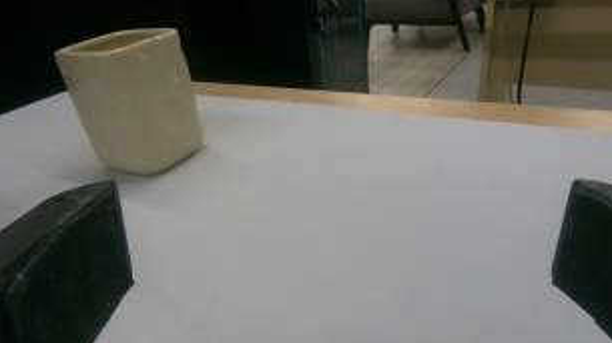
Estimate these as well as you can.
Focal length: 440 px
Let me know whether the cup exceeds 0.2 metres in width.
A. Yes
B. No
Answer: B. No
how far away is the cup from the camera in this shot
A. 0.781 metres
B. 0.330 metres
C. 0.508 metres
D. 1.202 metres
Answer: B. 0.330 metres
